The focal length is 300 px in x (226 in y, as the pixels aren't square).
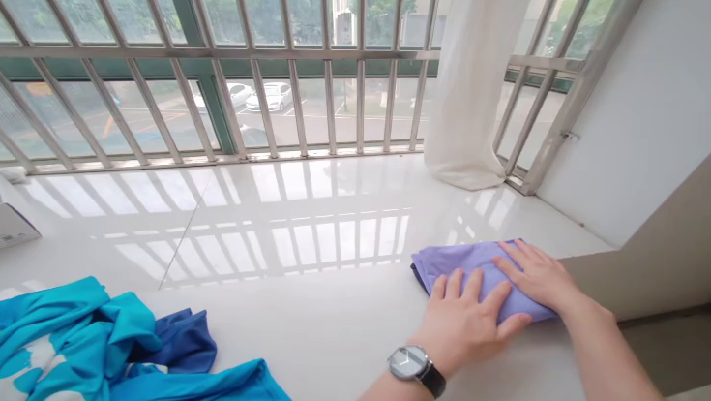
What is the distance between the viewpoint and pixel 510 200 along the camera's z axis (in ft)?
2.95

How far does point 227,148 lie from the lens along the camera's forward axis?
1087mm

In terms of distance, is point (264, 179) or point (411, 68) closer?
point (411, 68)

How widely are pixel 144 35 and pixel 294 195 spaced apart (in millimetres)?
764

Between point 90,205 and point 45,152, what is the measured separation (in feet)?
0.99

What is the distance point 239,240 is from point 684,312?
1.79m

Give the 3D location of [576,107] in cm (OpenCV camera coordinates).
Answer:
(50.3, -27.8, 64.6)

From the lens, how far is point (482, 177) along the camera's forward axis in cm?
87.0

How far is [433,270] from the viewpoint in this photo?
0.46 m

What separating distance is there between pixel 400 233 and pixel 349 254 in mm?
322

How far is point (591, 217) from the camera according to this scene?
0.70m

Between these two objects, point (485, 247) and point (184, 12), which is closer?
point (485, 247)

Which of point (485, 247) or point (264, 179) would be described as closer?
point (485, 247)

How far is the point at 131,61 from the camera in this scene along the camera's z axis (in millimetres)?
776

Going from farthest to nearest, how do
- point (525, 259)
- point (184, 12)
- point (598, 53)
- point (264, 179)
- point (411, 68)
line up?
1. point (264, 179)
2. point (411, 68)
3. point (184, 12)
4. point (598, 53)
5. point (525, 259)

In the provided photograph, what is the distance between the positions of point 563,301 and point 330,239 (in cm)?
120.5

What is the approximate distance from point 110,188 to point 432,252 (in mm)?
1184

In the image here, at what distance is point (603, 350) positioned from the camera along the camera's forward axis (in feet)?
1.00

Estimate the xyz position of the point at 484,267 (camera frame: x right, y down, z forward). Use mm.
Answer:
(200, 135, 458)

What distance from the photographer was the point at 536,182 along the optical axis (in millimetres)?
807

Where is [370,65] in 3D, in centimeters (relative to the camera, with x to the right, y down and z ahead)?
(4.7, -56.5, 93.0)

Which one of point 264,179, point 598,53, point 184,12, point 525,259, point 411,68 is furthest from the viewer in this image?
point 264,179

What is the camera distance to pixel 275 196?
123.0 cm
